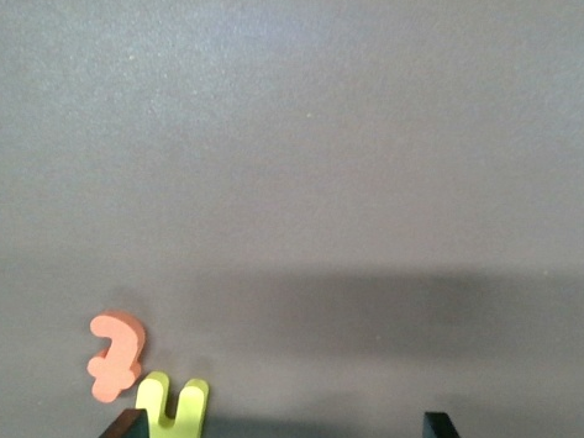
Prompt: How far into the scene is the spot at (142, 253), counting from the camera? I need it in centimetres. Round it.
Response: The spot at (142, 253) sits about 17 cm away.

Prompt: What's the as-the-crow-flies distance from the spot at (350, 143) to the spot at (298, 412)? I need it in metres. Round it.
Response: They're about 0.10 m apart.

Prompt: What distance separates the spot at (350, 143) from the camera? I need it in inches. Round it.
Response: It's about 6 in away.

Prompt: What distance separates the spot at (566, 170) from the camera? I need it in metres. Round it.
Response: 0.16 m from the camera.

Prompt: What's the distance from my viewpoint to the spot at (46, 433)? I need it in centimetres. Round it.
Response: It's about 18 cm away.

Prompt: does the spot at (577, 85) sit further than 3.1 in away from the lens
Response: yes

